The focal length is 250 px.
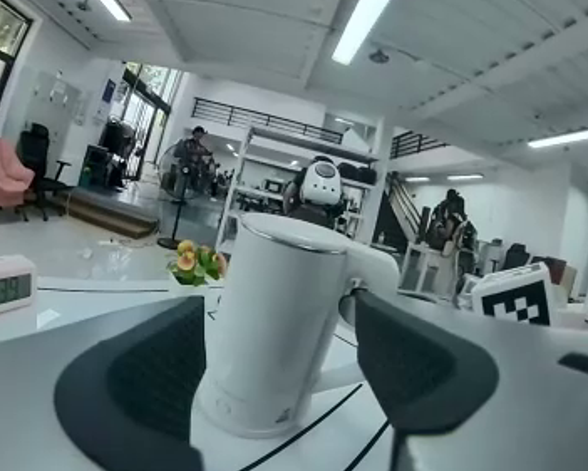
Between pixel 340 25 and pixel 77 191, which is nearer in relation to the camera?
pixel 340 25

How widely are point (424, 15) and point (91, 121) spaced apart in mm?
4980

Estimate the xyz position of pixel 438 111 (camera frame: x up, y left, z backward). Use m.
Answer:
(1.657, -2.071, -3.016)

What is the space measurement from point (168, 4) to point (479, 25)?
3.19 m

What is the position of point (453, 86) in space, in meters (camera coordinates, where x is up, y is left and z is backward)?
(1.757, -2.035, -2.509)

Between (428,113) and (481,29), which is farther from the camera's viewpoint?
(428,113)

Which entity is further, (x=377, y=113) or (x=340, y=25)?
(x=377, y=113)

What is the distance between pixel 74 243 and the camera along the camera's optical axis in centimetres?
212.1

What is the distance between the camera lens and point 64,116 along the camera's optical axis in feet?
8.24

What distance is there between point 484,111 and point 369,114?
1.72 m

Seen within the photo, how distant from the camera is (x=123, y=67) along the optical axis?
3.49 m

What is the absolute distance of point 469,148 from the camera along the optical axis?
3.79m

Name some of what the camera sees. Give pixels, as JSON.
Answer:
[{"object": "kettle", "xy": [272, 327]}]

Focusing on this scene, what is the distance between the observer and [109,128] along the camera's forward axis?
3701mm

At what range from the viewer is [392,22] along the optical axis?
5.659 ft

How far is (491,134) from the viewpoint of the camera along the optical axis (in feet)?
11.40

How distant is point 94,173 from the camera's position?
3.59 metres

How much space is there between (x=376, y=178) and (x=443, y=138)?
1585 mm
